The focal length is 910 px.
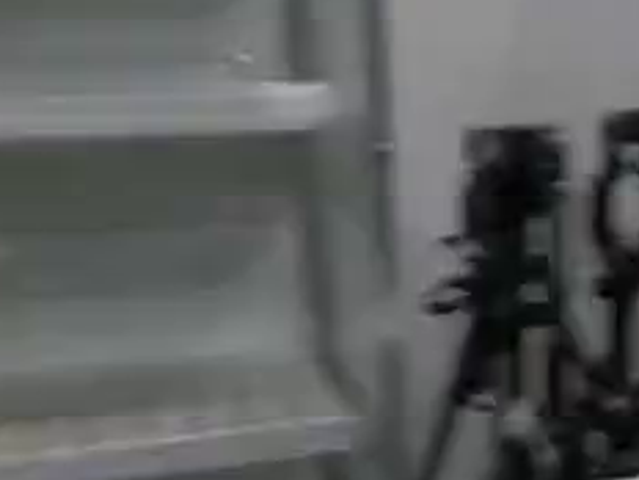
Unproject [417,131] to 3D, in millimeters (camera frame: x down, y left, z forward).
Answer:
(-188, -175, 1602)

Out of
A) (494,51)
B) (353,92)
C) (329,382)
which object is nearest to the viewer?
(353,92)

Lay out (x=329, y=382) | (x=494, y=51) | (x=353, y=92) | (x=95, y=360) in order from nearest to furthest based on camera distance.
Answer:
(x=353, y=92), (x=329, y=382), (x=95, y=360), (x=494, y=51)

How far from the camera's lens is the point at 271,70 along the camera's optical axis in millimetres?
1415

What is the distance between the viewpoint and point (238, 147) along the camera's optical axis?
1.37 metres

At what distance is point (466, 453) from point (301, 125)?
0.65 metres

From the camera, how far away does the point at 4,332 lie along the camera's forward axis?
1.33 metres

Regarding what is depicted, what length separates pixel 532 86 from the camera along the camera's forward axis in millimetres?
1657

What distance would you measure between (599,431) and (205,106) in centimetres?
70.1

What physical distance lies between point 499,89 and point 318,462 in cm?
74.3

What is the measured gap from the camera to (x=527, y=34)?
5.410 feet

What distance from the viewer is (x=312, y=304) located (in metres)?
1.38

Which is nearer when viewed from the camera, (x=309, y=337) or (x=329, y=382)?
(x=329, y=382)

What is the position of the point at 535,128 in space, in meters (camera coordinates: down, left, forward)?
(-0.139, -0.270, 1.119)

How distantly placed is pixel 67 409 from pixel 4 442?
0.13 m

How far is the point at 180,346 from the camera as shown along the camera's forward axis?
1369 mm

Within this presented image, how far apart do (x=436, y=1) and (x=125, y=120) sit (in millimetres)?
772

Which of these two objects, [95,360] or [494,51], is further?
[494,51]

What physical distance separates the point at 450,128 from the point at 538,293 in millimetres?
556

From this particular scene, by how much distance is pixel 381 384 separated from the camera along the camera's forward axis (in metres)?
0.95

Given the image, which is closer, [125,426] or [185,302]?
[125,426]

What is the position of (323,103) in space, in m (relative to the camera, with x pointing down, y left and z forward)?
(-0.152, -0.009, 1.056)

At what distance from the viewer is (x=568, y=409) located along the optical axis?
1.10m
